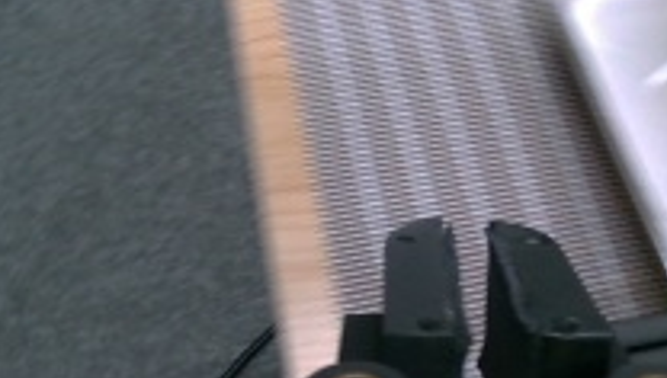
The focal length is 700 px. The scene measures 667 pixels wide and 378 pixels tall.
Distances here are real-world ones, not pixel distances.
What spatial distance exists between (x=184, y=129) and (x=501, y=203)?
87.3 cm

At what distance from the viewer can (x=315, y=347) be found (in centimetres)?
15.3

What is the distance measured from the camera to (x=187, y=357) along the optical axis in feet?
2.735

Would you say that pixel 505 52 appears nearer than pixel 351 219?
No

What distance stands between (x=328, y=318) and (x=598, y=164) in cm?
7.8

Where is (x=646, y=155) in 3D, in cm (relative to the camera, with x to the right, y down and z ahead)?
(7.9, -0.9, 16.9)

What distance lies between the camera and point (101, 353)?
845 millimetres

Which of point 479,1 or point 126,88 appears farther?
point 126,88

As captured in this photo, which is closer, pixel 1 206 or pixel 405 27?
pixel 405 27

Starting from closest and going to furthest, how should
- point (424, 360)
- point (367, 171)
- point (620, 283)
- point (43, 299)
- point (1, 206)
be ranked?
point (424, 360)
point (620, 283)
point (367, 171)
point (43, 299)
point (1, 206)

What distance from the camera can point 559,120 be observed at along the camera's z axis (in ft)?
0.587

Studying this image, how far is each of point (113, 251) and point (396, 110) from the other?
0.793 m

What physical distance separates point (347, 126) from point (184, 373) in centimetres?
70.5

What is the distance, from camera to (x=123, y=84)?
1.049 m

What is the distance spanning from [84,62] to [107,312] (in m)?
0.404

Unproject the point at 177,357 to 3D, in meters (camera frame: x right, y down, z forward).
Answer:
(-0.183, 0.201, 0.835)

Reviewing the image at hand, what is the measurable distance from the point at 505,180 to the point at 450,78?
35 mm

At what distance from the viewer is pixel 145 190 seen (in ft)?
3.134

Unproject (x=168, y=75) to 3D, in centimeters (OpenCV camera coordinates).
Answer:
(-23.7, -16.4, 105.2)

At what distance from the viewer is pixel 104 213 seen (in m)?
0.943

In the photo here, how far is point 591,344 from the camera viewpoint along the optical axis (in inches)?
2.82

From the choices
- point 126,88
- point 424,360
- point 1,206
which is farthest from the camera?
point 126,88

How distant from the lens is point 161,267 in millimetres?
897
